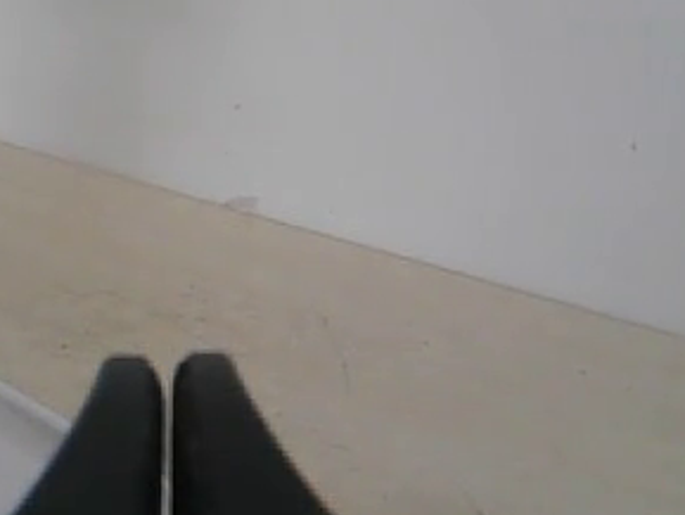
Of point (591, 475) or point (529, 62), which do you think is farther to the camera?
point (529, 62)

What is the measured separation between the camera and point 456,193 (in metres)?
0.70

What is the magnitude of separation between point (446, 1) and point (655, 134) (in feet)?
0.43

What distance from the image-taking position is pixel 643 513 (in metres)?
0.54

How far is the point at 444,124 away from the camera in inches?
26.81

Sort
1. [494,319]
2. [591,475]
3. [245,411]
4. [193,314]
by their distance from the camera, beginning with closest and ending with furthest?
[245,411], [591,475], [193,314], [494,319]

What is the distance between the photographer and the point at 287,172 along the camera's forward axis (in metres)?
0.72

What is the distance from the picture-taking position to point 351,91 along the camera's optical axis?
0.69m

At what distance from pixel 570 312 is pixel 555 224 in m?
0.05

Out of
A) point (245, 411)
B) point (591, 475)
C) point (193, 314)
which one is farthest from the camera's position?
point (193, 314)

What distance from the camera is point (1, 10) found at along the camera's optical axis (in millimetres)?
729

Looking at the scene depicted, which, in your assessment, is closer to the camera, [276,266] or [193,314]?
[193,314]

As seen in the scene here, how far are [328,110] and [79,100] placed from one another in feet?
0.55

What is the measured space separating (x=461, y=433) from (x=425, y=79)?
0.21m

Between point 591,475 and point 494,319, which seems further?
point 494,319

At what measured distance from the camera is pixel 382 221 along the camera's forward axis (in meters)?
0.72

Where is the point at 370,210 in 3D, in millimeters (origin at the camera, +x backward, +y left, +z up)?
(-717, -17, 29)

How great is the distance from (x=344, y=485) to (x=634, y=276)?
254 mm

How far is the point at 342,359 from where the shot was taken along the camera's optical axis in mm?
604

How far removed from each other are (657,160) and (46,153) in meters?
0.38

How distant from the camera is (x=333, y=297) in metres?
0.66

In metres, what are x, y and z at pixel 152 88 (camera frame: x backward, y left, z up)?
(-0.723, 0.118, 0.105)

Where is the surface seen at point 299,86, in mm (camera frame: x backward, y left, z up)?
(-695, 25, 102)
